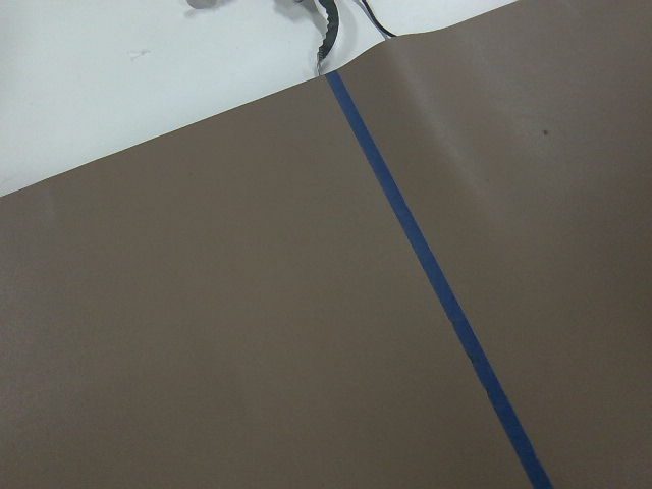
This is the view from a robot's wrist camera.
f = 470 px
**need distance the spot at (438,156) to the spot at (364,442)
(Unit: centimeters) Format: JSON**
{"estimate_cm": 20.2}

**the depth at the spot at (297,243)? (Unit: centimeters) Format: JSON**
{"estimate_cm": 33.2}

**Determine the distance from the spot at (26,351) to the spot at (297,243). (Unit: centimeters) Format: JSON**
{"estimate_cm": 19.9}

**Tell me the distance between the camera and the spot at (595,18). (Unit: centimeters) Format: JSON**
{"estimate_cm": 37.5}

